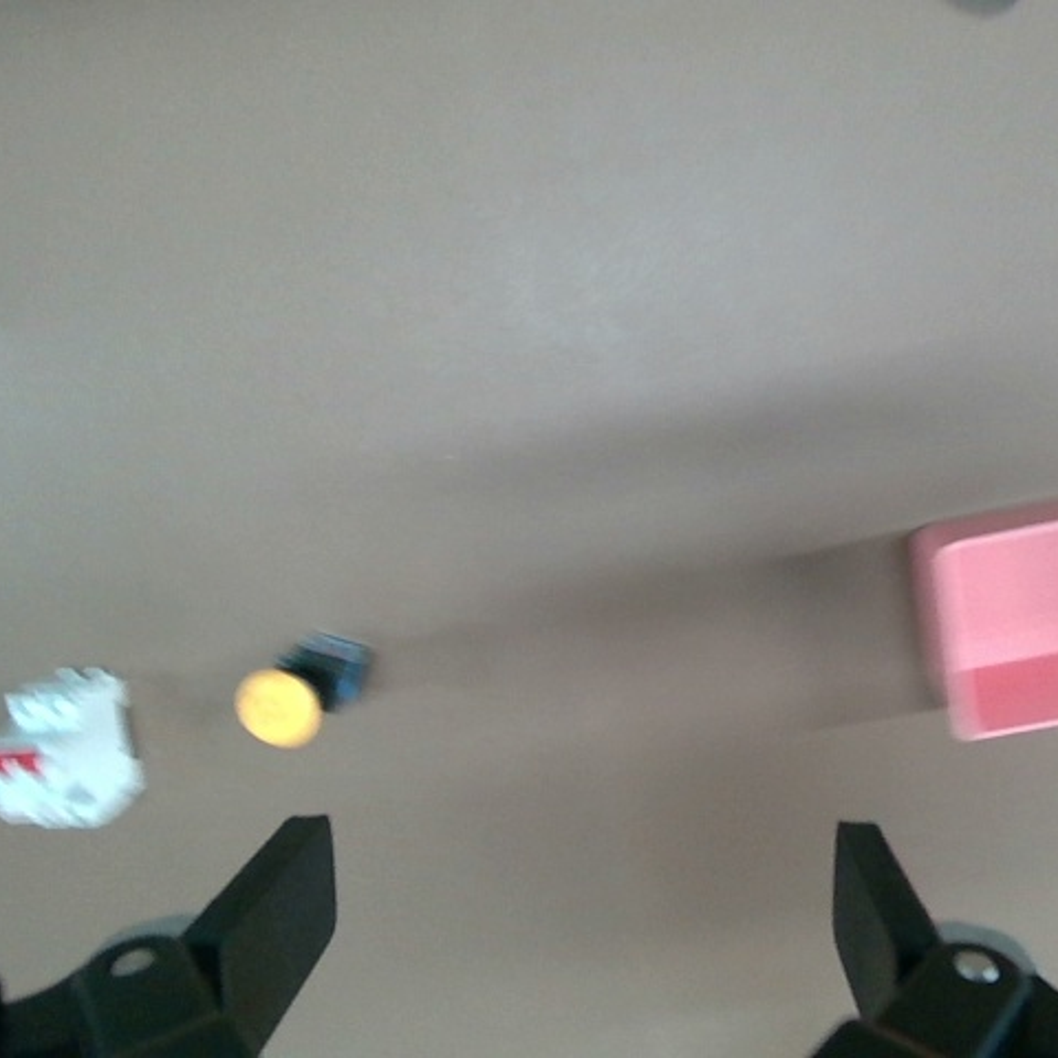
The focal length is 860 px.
The estimated width of the yellow button is 4.3 cm.
From where the picture was taken, the yellow button is about 43.6 cm away.
